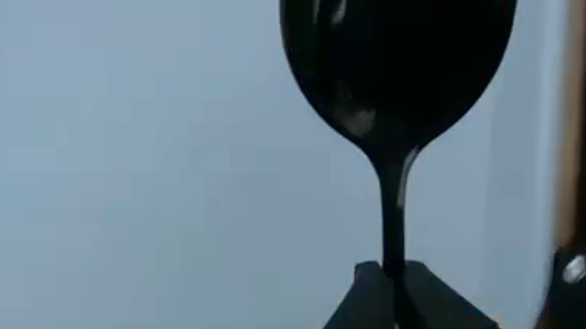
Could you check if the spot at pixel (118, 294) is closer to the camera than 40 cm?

Yep

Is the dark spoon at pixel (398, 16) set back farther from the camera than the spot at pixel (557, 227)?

Nope

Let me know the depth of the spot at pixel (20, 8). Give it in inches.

It's roughly 7.7 in from the lens.

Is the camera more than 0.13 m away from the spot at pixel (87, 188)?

Yep

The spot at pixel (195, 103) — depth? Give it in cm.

It's roughly 20.3 cm from the lens.

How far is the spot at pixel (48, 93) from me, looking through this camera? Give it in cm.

Roughly 19.7 cm from the viewpoint.

